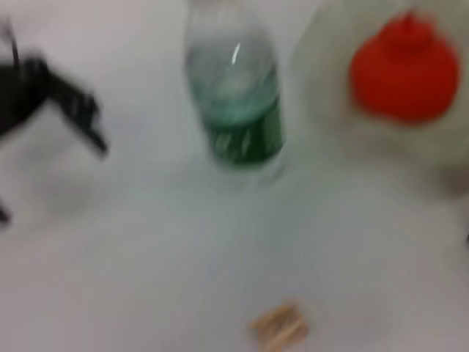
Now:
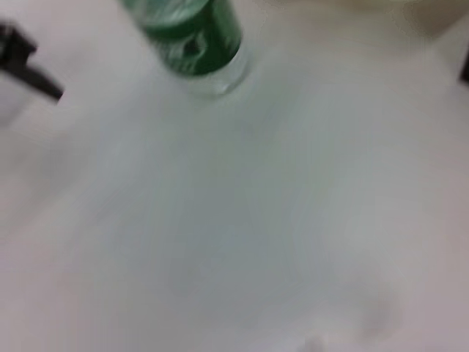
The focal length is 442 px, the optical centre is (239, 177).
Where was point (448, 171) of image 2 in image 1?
[437, 323]
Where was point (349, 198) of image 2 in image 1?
[339, 319]
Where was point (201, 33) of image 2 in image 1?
[249, 134]
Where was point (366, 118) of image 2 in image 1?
[373, 249]
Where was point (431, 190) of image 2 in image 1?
[417, 336]
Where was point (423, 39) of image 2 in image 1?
[443, 196]
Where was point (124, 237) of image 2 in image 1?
[123, 291]
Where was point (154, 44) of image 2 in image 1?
[206, 133]
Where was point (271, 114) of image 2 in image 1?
[289, 220]
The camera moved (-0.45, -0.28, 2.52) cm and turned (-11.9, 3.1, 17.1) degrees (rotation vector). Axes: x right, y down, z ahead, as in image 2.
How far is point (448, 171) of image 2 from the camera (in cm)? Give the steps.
In image 1: (437, 323)
Lens distortion: small
Corrected for the turn = (437, 323) rotated by (11.9, -3.1, -17.1) degrees = (422, 169)
Shift in x = 422 − 448 = -26 px
Pixels from centre = 422 − 239 = 183 px
Depth = (focal length × move right − pixels from centre × move ahead) ÷ shift = (442 × (-0.45) − 183 × 2.52) ÷ (-26) = (-198.9 − 461.16) ÷ (-26) = -660.06 ÷ (-26) = 25.4 cm
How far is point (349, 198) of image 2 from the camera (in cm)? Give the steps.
In image 1: (339, 319)
Lens distortion: small
Corrected for the turn = (339, 319) rotated by (11.9, -3.1, -17.1) degrees = (333, 193)
Shift in x = 333 − 349 = -16 px
Pixels from centre = 333 − 239 = 94 px
Depth = (focal length × move right − pixels from centre × move ahead) ÷ shift = (442 × (-0.45) − 94 × 2.52) ÷ (-16) = (-198.9 − 236.88) ÷ (-16) = -435.78 ÷ (-16) = 27.2 cm
